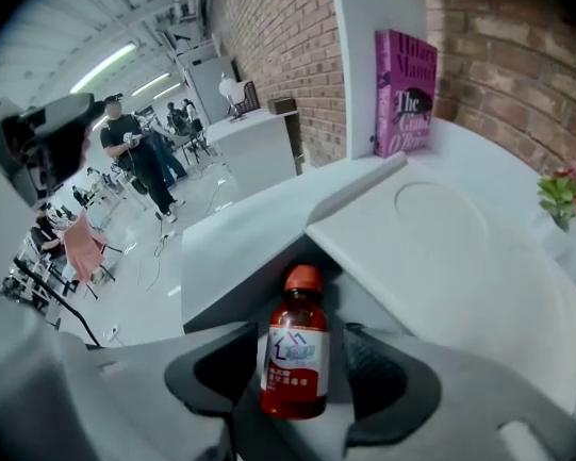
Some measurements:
### is the camera less than 30 inches away from the spot at (211, 197)
No.

### Estimate depth: the spot at (192, 191). Give it in inches. No need to be exact. Leave out the unit.
90

### Which of the spot at (178, 185) and the spot at (282, 119) is the camera farther from?
spot at (178, 185)

### How far is the spot at (251, 118) from me, looking through this camera (inches)? No need to be exact. Leave out the unit.
43

### How far are the spot at (211, 197) and the spot at (282, 119) from each other (inches)? No need to be exact. Leave out the unit.
57

### What's the depth of the spot at (360, 167) in this frame (inches)? No need to be exact. Leave out the unit.
11

### Where along the depth axis is the spot at (393, 135), counting from the camera (inches)? No need to be exact. Leave out the unit.
10

### How far do you reckon the spot at (393, 135) is from the spot at (251, 118) (inches)? No need to be exact. Leave out the unit.
46

